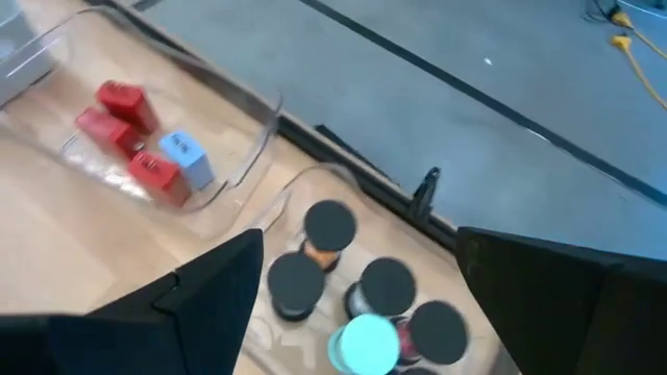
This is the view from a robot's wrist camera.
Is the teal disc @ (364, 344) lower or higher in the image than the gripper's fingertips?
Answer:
Lower
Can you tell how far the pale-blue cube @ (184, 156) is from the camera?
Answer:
0.351 m
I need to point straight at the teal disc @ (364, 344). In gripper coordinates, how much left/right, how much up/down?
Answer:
0.013 m right, then 0.143 m down
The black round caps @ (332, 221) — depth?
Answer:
0.292 m
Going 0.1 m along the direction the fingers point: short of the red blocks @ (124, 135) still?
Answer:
Yes
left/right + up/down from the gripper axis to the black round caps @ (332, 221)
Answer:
0.010 m left, then 0.075 m down
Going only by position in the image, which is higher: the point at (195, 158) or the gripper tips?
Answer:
The point at (195, 158)
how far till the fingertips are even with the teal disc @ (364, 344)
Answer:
0.099 m
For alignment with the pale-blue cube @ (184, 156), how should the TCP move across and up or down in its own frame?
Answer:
0.164 m left, then 0.039 m down
